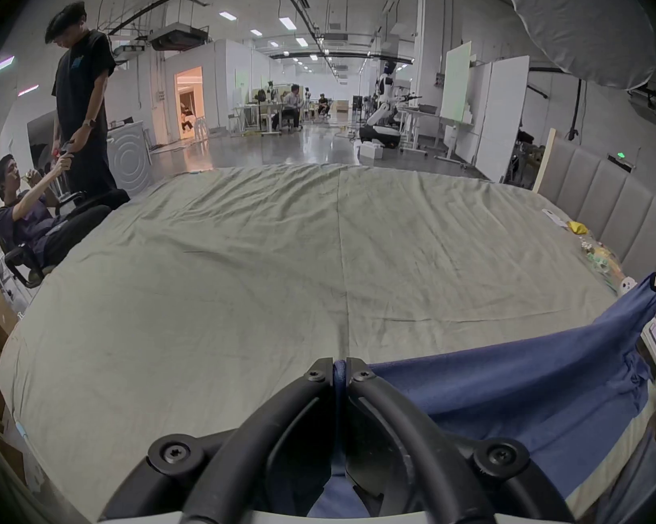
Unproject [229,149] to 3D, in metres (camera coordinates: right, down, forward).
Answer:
(-1.906, -2.156, 3.803)

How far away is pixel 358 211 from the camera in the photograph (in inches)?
21.83

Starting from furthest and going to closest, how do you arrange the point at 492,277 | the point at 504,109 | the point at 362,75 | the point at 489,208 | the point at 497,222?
1. the point at 362,75
2. the point at 504,109
3. the point at 489,208
4. the point at 497,222
5. the point at 492,277

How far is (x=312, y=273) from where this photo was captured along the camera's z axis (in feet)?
1.23

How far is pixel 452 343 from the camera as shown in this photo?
0.881 ft

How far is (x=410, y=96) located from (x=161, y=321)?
13.924 feet

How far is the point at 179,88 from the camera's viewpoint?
4492mm

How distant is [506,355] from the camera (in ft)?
0.46

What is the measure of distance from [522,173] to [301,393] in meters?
5.01

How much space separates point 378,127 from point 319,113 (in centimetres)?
320.7

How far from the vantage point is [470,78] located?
2.50 metres

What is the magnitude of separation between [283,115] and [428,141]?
3.43 metres

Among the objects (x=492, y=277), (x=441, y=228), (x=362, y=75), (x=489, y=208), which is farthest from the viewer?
(x=362, y=75)

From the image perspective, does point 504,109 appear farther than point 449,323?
Yes

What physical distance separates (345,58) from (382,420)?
25.238 feet

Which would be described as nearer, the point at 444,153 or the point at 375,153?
the point at 375,153

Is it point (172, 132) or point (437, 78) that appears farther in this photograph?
point (172, 132)

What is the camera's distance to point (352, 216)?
530mm

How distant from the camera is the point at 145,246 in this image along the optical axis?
437 millimetres

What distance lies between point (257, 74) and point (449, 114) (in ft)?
18.15

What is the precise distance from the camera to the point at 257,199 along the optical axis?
60.7 cm

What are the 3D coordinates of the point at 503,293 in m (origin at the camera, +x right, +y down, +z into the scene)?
(0.318, 0.059, 0.335)

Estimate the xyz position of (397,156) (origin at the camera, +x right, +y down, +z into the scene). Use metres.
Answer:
(1.034, -1.600, 3.109)
